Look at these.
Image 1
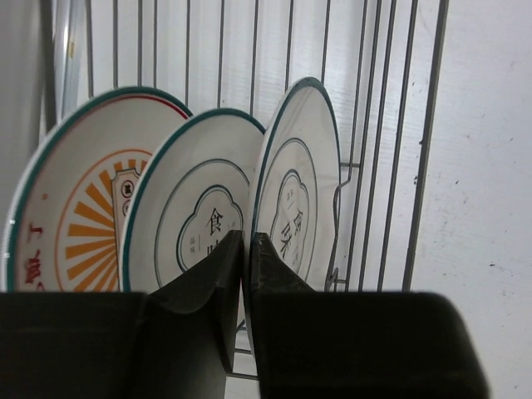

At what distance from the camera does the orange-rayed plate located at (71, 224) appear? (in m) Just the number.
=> 0.184
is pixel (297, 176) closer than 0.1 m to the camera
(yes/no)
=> No
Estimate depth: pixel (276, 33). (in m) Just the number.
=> 0.298
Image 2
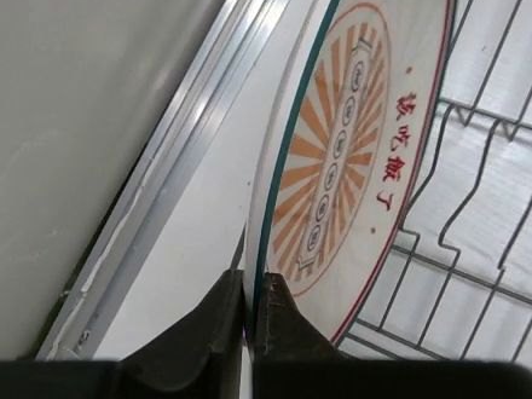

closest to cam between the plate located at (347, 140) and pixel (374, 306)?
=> plate located at (347, 140)
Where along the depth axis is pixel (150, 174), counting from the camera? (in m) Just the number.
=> 0.465
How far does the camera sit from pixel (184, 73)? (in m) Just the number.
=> 0.448
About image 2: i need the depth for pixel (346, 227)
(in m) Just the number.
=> 0.212
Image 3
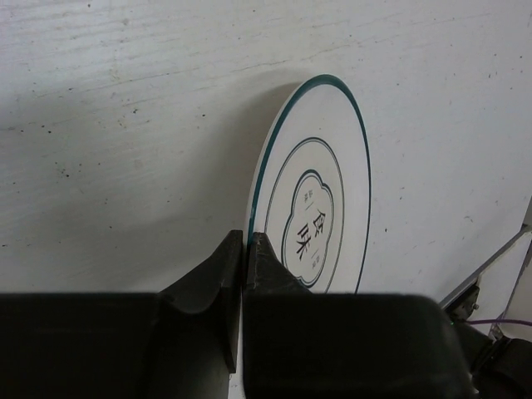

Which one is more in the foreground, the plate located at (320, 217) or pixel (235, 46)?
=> pixel (235, 46)
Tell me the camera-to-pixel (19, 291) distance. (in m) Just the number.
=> 0.150
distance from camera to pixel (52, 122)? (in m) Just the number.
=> 0.134
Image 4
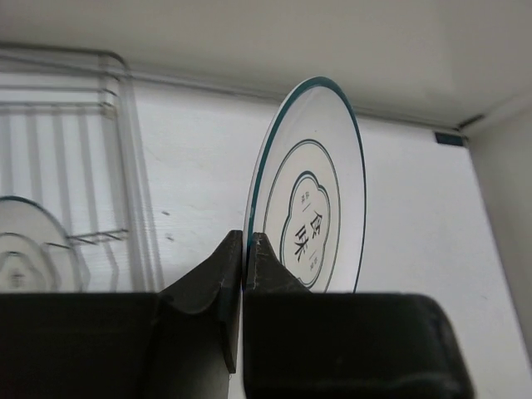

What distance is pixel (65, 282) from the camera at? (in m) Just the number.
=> 0.396
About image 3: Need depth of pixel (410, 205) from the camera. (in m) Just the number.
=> 0.328
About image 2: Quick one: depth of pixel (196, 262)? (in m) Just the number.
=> 0.412
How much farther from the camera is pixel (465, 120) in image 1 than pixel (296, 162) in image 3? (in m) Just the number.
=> 0.114
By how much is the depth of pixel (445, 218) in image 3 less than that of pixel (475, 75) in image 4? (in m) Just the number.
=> 0.244
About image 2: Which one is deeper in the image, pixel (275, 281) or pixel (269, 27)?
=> pixel (269, 27)
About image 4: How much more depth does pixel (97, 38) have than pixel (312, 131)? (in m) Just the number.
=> 0.285
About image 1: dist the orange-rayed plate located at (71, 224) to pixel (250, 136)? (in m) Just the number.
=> 0.135
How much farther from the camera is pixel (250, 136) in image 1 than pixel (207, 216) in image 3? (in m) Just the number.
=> 0.054
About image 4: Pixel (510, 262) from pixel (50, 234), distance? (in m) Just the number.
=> 0.959
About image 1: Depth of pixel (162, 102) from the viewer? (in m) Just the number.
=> 0.221
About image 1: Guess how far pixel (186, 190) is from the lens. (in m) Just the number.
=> 0.211
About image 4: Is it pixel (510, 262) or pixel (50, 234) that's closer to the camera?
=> pixel (50, 234)
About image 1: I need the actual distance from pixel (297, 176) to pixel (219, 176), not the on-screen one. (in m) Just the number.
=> 0.070
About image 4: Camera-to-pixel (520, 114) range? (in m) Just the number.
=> 0.775
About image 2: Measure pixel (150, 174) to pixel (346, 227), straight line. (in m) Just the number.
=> 0.295
